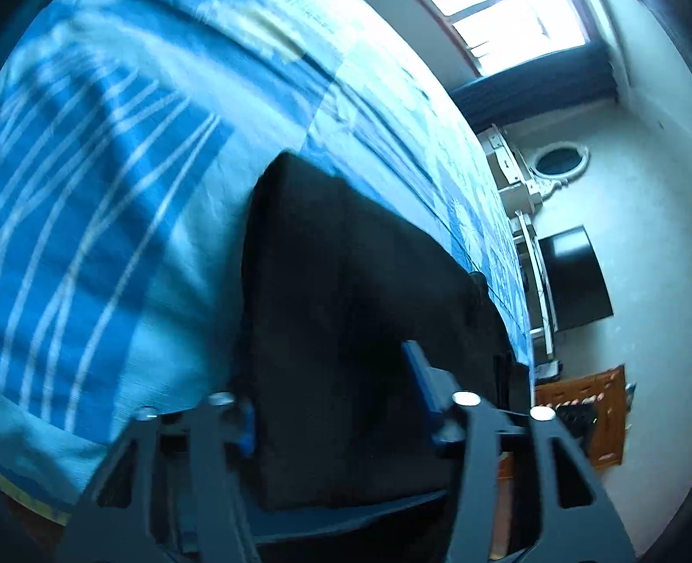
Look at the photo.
Estimate depth: the surface at (271,109). Tell me briefly.
12.8cm from the camera.
Could you check if the surface at (159,193) is closer to the camera than 11cm?
yes
How far is the surface at (537,173) from the surface at (271,109)? Answer in a sentence.
I'd say 324.4cm.
Depth to the surface at (469,185), please. Answer in a sentence.
That's 52.8cm.
